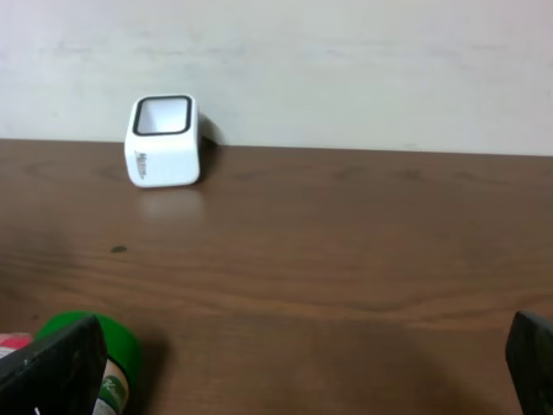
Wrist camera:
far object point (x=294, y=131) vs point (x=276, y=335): point (x=294, y=131)
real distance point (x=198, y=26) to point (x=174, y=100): 10.7 cm
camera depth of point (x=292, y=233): 42.0 cm
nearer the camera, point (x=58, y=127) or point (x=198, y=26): point (x=198, y=26)
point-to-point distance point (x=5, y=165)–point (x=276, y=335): 51.0 cm
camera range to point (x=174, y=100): 54.4 cm
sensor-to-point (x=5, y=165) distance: 59.5 cm
